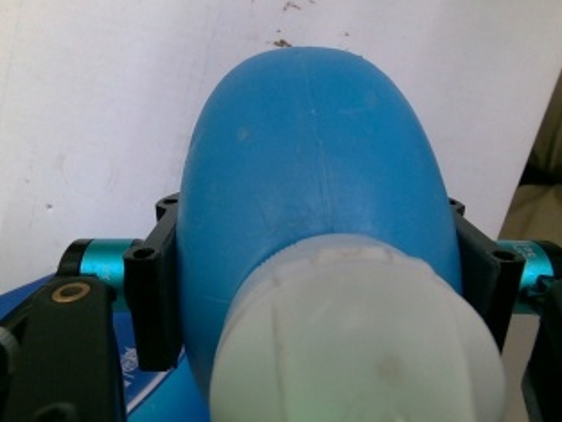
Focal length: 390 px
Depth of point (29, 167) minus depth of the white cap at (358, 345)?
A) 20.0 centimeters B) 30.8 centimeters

B

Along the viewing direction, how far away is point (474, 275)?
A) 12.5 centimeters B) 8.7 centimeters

B

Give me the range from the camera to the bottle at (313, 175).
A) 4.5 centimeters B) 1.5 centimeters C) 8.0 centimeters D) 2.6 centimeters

C

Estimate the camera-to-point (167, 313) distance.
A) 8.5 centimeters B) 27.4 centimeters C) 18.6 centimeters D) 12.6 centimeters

A

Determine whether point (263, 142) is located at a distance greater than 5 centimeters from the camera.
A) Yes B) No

A

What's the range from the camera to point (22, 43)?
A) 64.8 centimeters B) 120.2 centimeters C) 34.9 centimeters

C

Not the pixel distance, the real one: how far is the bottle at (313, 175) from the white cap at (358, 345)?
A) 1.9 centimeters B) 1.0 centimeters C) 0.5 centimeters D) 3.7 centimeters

D

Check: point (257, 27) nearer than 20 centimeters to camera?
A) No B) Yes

A

